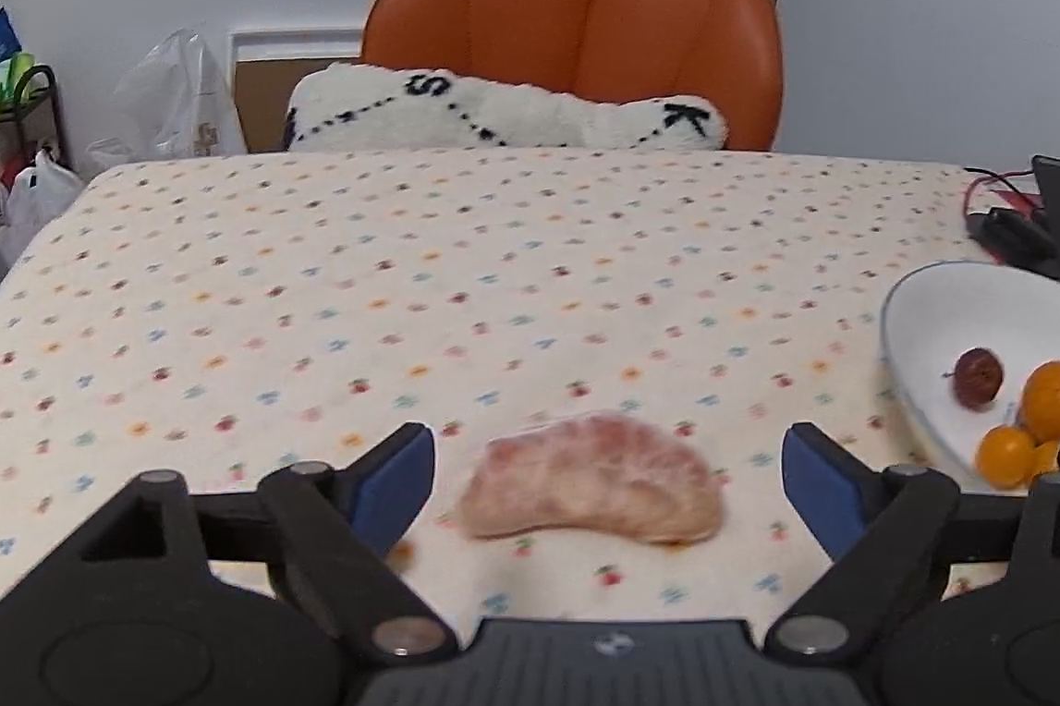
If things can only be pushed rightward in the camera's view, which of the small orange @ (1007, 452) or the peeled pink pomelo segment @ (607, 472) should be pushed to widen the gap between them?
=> the small orange
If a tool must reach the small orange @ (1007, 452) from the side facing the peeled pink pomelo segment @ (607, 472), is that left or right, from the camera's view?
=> left
